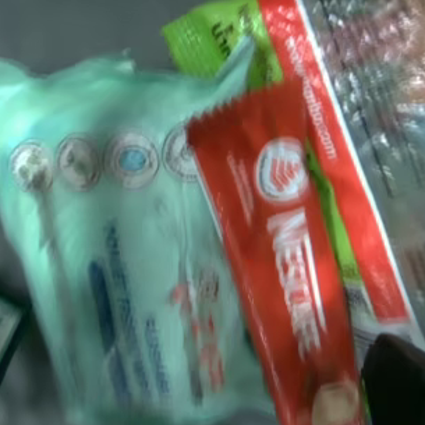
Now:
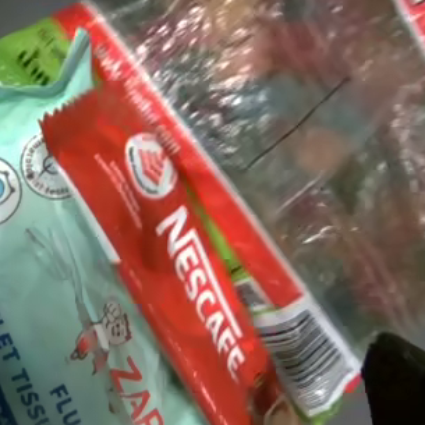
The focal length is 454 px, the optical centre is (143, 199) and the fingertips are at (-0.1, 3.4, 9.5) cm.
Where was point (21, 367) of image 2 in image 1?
[126, 295]
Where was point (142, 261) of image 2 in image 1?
[241, 248]
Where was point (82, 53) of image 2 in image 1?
[243, 56]
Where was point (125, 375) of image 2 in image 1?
[202, 328]
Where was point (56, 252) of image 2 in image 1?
[173, 222]
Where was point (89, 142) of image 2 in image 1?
[227, 142]
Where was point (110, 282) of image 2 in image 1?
[212, 254]
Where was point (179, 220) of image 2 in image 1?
[293, 223]
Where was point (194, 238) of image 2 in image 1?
[305, 241]
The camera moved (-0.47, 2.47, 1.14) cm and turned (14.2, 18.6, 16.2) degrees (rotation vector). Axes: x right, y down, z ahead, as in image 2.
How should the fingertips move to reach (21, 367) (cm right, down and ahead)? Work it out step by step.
In image 1: (126, 295)
Lens distortion: small
Corrected for the turn = (126, 295) rotated by (-14.2, -18.6, -16.2) degrees = (14, 455)
Shift in y = 455 − 367 = 88 px
Pixels from centre = 455 − 199 = 256 px
Depth = (focal length × move down − pixels from centre × move ahead) / shift = (454 × 2.47 − 256 × 1.14) / 88 = (1121.38 − 291.84) / 88 = 829.54 / 88 = 9.4 cm
Right of the camera = (x − centre x) × depth / focal length = (21 − 143) × 9.4 / 454 = -2.5 cm
Down from the camera = (y − centre y) × depth / focal length = (367 − 199) × 9.4 / 454 = 3.5 cm
Offset = (right, down, depth) − fingertips = (-2.5, 3.5, 9.4) − (-0.1, 3.4, 9.5) = (-2.4, 0.1, -0.1) cm
Between the fingers? maybe
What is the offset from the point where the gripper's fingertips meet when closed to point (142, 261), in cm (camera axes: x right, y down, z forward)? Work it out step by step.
In image 1: (241, 248)
Lens distortion: small
Corrected for the turn = (241, 248) rotated by (-14.2, -18.6, -16.2) degrees = (121, 355)
Shift in y = 355 − 261 = 94 px
Pixels from centre = 355 − 199 = 156 px
Depth = (focal length × move down − pixels from centre × move ahead) / shift = (454 × 2.47 − 156 × 1.14) / 94 = (1121.38 − 177.84) / 94 = 943.54 / 94 = 10.0 cm
Right of the camera = (x − centre x) × depth / focal length = (142 − 143) × 10.0 / 454 = 0.0 cm
Down from the camera = (y − centre y) × depth / focal length = (261 − 199) × 10.0 / 454 = 1.4 cm
Offset = (right, down, depth) − fingertips = (0.0, 1.4, 10.0) − (-0.1, 3.4, 9.5) = (0.1, -2.0, 0.5) cm
Between the fingers? maybe
